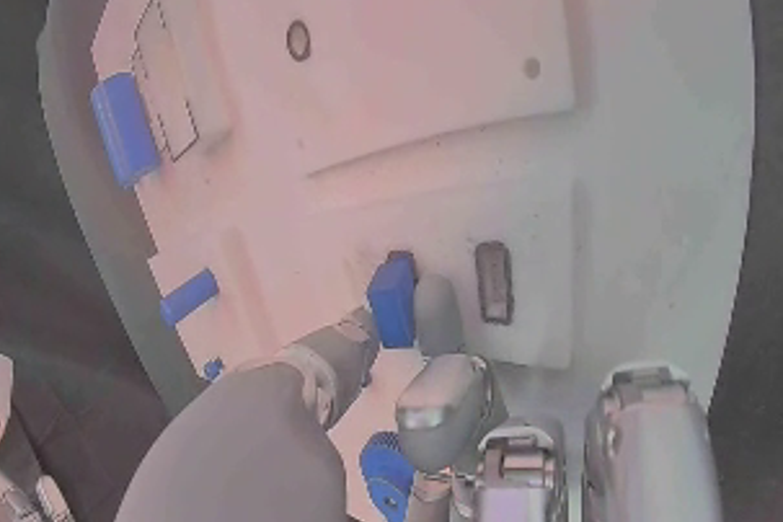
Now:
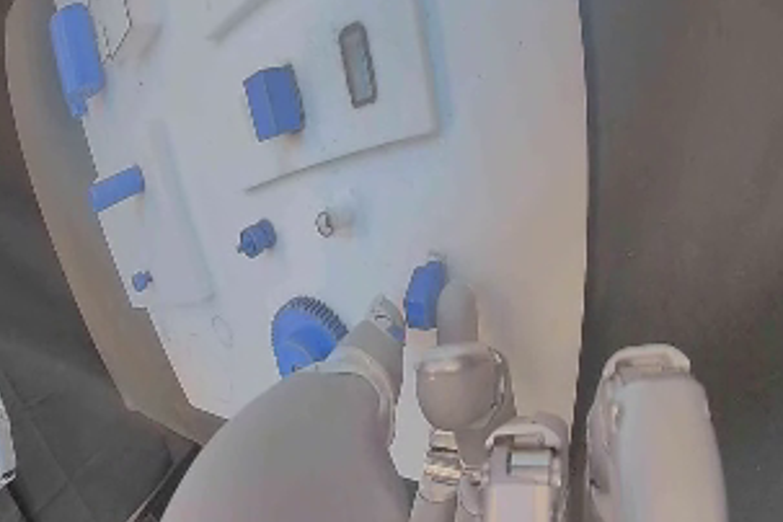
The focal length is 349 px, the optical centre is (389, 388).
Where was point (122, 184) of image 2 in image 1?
[194, 292]
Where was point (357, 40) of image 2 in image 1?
[498, 259]
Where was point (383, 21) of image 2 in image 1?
[533, 252]
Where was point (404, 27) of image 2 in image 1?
[554, 265]
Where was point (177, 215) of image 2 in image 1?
[259, 330]
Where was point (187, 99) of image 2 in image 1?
[271, 224]
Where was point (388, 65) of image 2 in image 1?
[531, 298]
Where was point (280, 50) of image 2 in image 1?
[398, 231]
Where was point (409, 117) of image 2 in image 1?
[544, 352]
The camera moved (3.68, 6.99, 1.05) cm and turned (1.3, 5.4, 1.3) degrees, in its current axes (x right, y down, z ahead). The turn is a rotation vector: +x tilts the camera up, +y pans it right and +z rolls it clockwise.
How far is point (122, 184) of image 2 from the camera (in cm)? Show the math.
Same point in image 1: (194, 292)
Lens distortion: too large to triangulate
Depth by eye ≈ 18.0 cm
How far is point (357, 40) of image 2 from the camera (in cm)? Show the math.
Same point in image 1: (498, 259)
Lens distortion: too large to triangulate
Depth by eye ≈ 10.3 cm
